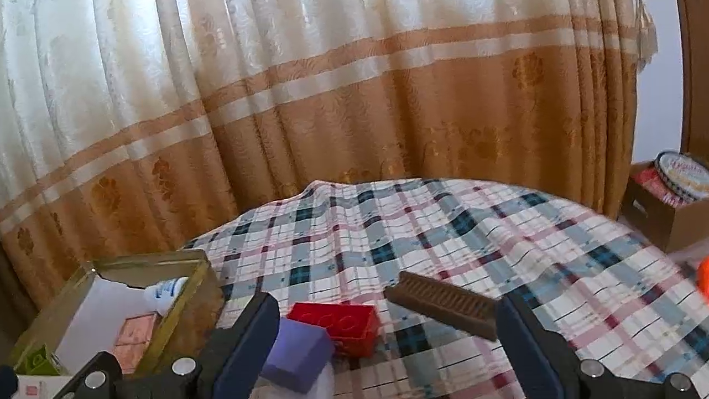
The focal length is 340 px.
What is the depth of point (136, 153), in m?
0.50
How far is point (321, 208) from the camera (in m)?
0.40
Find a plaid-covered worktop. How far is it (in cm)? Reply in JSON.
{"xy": [493, 234], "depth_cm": 28.4}
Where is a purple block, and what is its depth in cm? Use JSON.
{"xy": [296, 350], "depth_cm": 17.2}
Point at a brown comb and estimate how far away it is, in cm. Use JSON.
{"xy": [446, 306], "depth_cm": 21.8}
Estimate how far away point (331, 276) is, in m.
0.30
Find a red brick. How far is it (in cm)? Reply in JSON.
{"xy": [340, 322], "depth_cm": 21.5}
